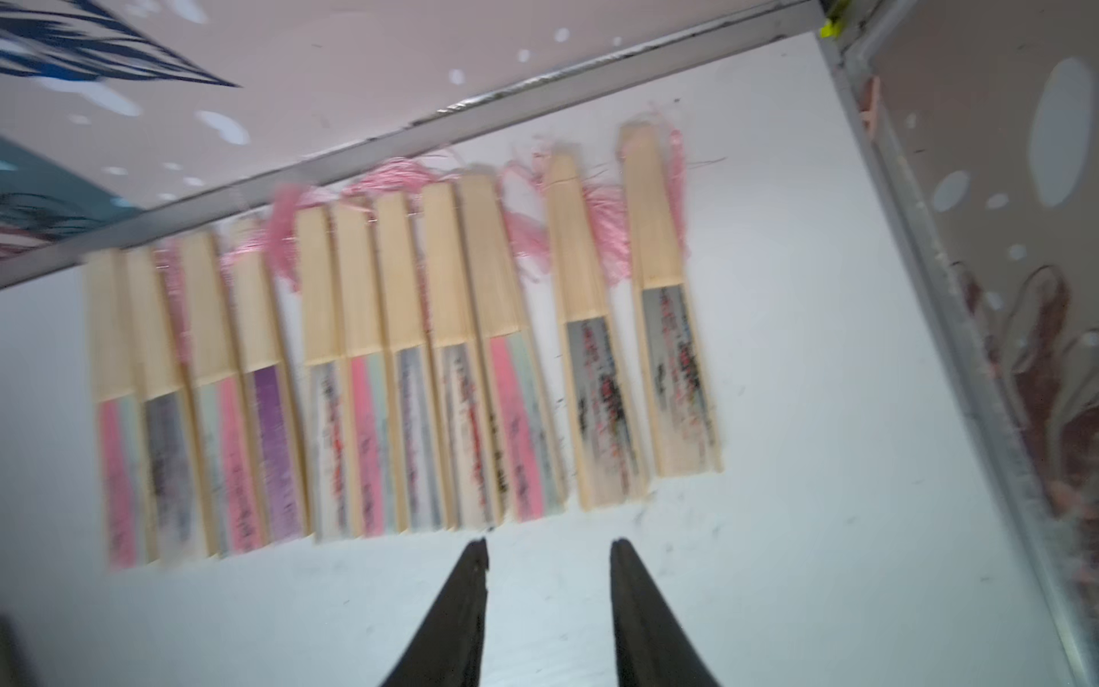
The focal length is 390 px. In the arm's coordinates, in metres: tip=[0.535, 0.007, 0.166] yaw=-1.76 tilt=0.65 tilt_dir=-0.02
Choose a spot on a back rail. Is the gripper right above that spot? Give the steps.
Back rail: pixel (536, 86)
Going straight down, the gripper lands at: (577, 473)
Offset right in the image ≈ -0.029 m
Offset up in the image ≈ 0.258 m
Image right, in the arm's axes = (cos(yaw), sin(yaw)) = (cos(-1.76), sin(-1.76)) = (-0.188, -0.982)
Image up, in the arm's axes = (-sin(yaw), cos(yaw)) = (0.982, -0.188)
Move = offset right × image right + offset up × image up = -0.029 × (-0.188, -0.982) + 0.258 × (0.982, -0.188) = (0.259, -0.020) m
Target = tip + move = (0.535, 0.007) + (0.259, -0.020) = (0.794, -0.013) m
Length of the move = √(0.259² + (-0.020)²) = 0.260 m
Lined up (within 0.02 m)? 0.260 ≥ 0.02, so no
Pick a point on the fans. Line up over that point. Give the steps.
Fans: pixel (404, 368)
Going straight down, the gripper lands at: (577, 473)
Offset right in the image ≈ -0.110 m
Offset up in the image ≈ 0.059 m
Image right, in the arm's axes = (cos(yaw), sin(yaw)) = (cos(-1.76), sin(-1.76)) = (-0.188, -0.982)
Image up, in the arm's axes = (-sin(yaw), cos(yaw)) = (0.982, -0.188)
Move = offset right × image right + offset up × image up = -0.110 × (-0.188, -0.982) + 0.059 × (0.982, -0.188) = (0.079, 0.097) m
Target = tip + move = (0.535, 0.007) + (0.079, 0.097) = (0.614, 0.104) m
Length of the move = √(0.079² + 0.097²) = 0.125 m
Lined up before moving (within 0.02 m)? 0.125 ≥ 0.02, so no
